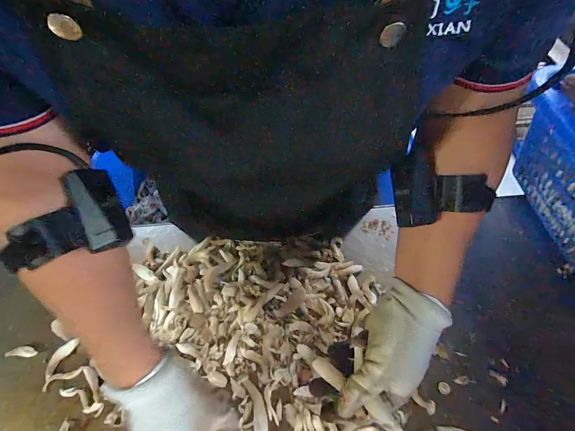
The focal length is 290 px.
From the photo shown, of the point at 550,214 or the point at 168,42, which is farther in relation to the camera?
the point at 550,214

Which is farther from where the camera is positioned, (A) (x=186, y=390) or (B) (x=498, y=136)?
(B) (x=498, y=136)

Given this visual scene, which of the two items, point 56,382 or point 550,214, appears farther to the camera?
point 550,214

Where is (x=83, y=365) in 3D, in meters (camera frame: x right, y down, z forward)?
(-0.285, 0.209, 0.383)

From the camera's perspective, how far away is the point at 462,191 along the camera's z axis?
0.292 metres

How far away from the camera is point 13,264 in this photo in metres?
0.218

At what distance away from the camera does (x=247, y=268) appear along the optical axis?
0.441m

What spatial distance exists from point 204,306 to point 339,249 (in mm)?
230

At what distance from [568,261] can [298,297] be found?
417 millimetres

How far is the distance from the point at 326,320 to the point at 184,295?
20.8 cm

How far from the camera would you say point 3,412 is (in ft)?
1.195

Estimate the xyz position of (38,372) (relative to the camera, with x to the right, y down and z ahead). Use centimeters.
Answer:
(-35.0, 22.0, 38.4)

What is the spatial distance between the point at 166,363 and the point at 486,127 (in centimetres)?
37.1

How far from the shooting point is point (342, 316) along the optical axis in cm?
41.5

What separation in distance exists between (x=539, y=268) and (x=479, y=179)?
1.134 feet

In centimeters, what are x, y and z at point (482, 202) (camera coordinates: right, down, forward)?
(18.8, -1.2, 28.7)

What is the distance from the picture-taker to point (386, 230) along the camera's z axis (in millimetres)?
502

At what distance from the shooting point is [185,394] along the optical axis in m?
0.247

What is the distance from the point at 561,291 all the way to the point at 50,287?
0.674 metres

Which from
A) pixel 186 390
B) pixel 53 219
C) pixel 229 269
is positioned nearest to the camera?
pixel 53 219

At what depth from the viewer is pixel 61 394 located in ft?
1.196

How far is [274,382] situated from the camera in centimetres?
37.3

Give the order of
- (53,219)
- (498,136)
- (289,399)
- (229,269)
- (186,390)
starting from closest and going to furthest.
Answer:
(53,219) → (186,390) → (498,136) → (289,399) → (229,269)
